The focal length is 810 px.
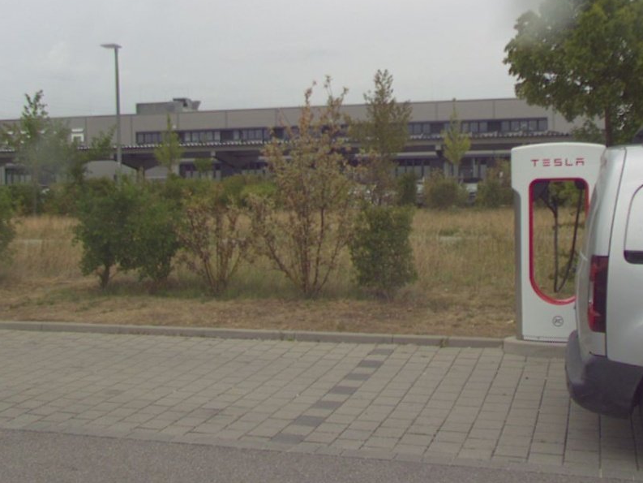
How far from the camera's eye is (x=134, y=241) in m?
11.0

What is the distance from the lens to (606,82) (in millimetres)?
13106

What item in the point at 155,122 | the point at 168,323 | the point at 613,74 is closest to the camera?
the point at 168,323

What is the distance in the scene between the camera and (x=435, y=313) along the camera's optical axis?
9.23 m

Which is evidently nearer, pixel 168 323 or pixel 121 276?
pixel 168 323

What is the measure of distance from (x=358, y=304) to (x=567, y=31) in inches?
225

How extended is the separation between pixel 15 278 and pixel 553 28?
9226 mm

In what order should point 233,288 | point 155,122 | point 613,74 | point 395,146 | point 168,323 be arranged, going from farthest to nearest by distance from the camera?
point 155,122 > point 395,146 > point 613,74 > point 233,288 > point 168,323

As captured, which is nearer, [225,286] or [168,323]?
[168,323]

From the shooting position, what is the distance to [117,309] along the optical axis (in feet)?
32.5

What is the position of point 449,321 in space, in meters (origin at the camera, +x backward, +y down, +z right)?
(-8.66, 0.83, 1.36)

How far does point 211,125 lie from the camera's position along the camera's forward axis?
7685cm

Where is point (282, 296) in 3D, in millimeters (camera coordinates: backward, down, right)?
(-10271, 673, -495)

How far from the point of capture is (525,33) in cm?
1236

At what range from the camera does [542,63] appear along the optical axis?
12.5 m

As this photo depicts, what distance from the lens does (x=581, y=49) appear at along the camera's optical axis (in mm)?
11797

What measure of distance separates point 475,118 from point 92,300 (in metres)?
62.9

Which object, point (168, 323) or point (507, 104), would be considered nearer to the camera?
point (168, 323)

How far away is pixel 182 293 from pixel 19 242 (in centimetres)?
464

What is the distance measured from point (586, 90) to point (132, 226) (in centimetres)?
724

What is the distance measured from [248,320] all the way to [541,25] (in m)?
6.82

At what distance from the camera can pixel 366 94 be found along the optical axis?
1232 inches

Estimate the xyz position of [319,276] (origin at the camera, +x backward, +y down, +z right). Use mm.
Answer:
(-11601, 477, -18)
